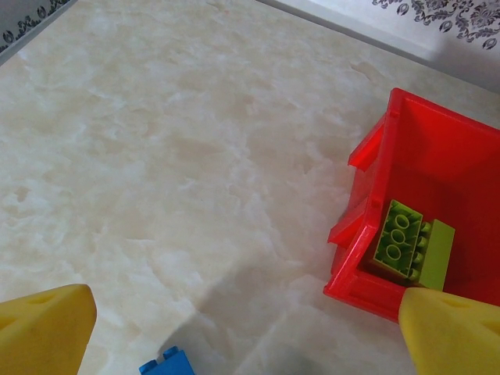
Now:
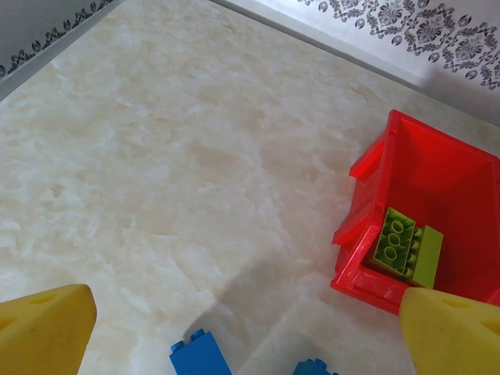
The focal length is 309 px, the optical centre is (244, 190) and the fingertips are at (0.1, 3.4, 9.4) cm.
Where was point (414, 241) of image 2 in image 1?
[421, 238]
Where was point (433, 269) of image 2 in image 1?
[443, 269]
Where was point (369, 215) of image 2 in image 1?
[365, 212]
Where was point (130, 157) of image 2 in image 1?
[103, 153]
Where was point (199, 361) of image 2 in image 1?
out of view
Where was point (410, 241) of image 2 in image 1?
[416, 237]
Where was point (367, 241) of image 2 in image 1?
[364, 241]
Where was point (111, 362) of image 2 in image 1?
out of view
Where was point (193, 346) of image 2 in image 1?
[165, 367]
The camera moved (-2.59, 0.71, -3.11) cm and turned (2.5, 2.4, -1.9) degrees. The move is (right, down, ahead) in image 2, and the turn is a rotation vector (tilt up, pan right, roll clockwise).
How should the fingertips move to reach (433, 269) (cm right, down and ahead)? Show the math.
Match in image 1: (443, 269)
Lens distortion: small
Without the rotation = (443, 269) rotated by (-2.5, -2.4, 1.9) degrees = (425, 288)
Disparity in y = 288 - 269 = 19 px
Pixels from centre = 288 - 190 = 98 px
Depth = (focal length · move down - pixels from centre · move ahead) / disparity = (309 · 0.71 - 98 · (-3.11)) / 19 = (219.39 - (-304.78)) / 19 = 524.17 / 19 = 27.6 cm
Right of the camera ≈ 17.2 cm
Down from the camera ≈ 7.2 cm
Offset = (right, down, depth) - fingertips = (17.2, 7.2, 27.6) - (0.1, 3.4, 9.4) = (17.1, 3.8, 18.2) cm
Between the fingers? no
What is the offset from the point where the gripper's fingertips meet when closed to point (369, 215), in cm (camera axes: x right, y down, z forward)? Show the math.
Match in image 1: (365, 212)
Lens distortion: small
Without the rotation = (365, 212) rotated by (-2.5, -2.4, 1.9) degrees = (350, 229)
Disparity in x = 350 - 369 = -19 px
Pixels from centre = 350 - 244 = 106 px
Depth = (focal length · move right - pixels from centre · move ahead) / disparity = (309 · (-2.59) - 106 · (-3.11)) / (-19) = (-800.31 - (-329.66)) / (-19) = -470.65 / (-19) = 24.8 cm
Right of the camera = (x - centre x) · depth / focal length = (369 - 244) · 24.8 / 309 = 10.0 cm
Down from the camera = (y - centre y) · depth / focal length = (215 - 190) · 24.8 / 309 = 2.0 cm
Offset = (right, down, depth) - fingertips = (10.0, 2.0, 24.8) - (0.1, 3.4, 9.4) = (9.9, -1.4, 15.4) cm
Between the fingers? no
